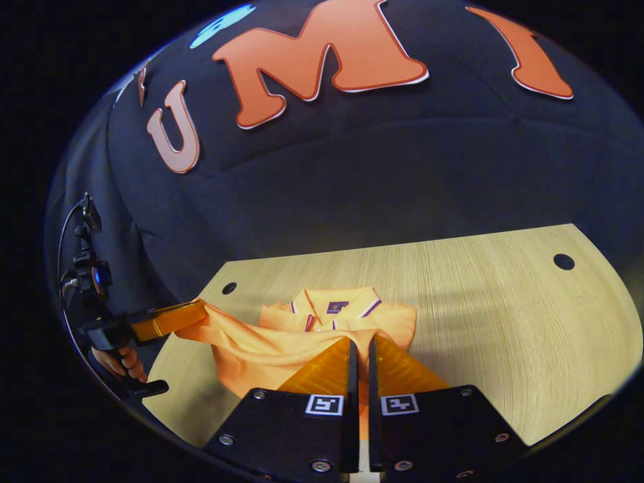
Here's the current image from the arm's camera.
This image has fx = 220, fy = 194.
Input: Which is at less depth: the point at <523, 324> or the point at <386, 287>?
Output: The point at <523, 324>.
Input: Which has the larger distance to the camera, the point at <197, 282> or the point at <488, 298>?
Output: The point at <197, 282>.
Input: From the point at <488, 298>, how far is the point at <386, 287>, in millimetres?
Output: 190 millimetres.
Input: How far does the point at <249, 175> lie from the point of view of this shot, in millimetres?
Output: 437 millimetres.
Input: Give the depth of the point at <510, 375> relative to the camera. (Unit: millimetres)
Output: 136 millimetres.
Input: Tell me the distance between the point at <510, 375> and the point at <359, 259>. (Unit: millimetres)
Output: 407 millimetres.
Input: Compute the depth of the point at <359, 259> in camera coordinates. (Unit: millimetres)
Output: 486 millimetres.
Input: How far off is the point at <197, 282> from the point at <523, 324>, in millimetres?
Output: 1029 millimetres.
